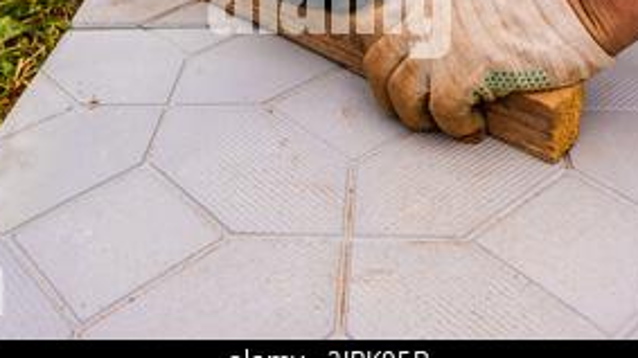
<question>From where this photo was taken, how far away is the beige work glove at <479, 52>? Give it in cm. Digits only.</question>
<answer>80.6</answer>
<question>Pixel <122, 61> is how far from the camera? Give it in cm. Digits only.</question>
<answer>95.0</answer>
<question>Camera-to-pixel <422, 167> range? Give it in cm. Digits only.</question>
<answer>83.2</answer>
<question>Depth to pixel <330, 124>, please. Give it in cm. Digits only.</question>
<answer>87.5</answer>
<question>How far back from the lens is pixel <244, 73>? Give it in cm. Digits only.</question>
<answer>93.1</answer>
<question>Next, the distance between the beige work glove at <479, 52> and pixel <422, 167>. Give it in cm. Digits only.</question>
<answer>8.3</answer>
